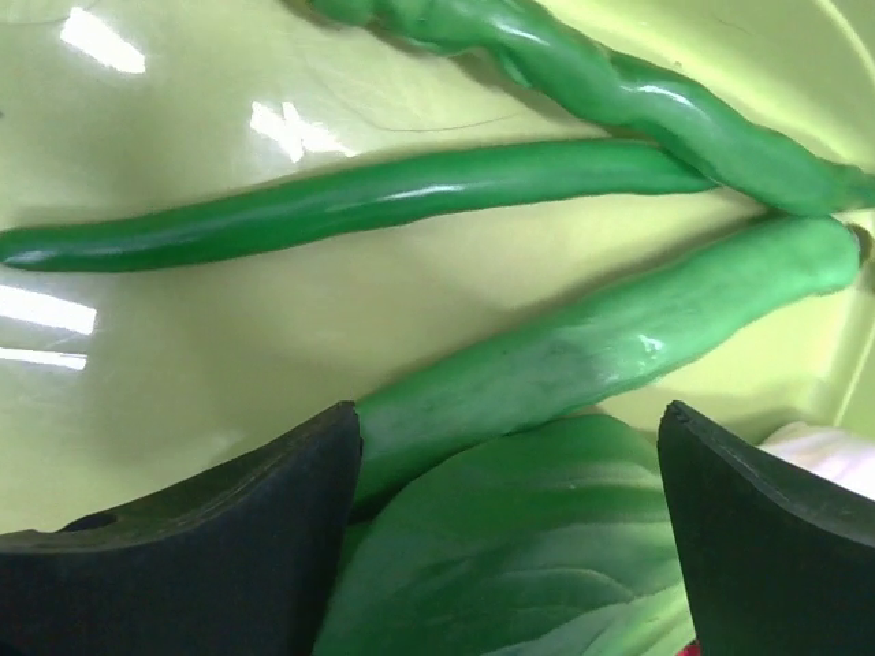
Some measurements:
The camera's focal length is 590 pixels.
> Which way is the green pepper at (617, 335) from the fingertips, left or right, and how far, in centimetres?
Taken left-right from the claw, the green pepper at (617, 335) is located 3.2 cm to the right.
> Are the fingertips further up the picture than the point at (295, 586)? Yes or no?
Yes.
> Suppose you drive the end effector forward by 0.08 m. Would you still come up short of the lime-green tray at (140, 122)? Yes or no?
no
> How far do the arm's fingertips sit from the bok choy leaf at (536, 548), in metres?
The distance separating the bok choy leaf at (536, 548) from the fingertips is 0.036 m.
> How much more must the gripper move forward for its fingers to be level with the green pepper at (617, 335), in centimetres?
The fingertips would draw level with the green pepper at (617, 335) after a forward move of 2.8 cm.
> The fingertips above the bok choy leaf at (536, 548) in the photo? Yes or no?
Yes.
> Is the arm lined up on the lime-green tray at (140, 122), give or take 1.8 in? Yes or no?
no
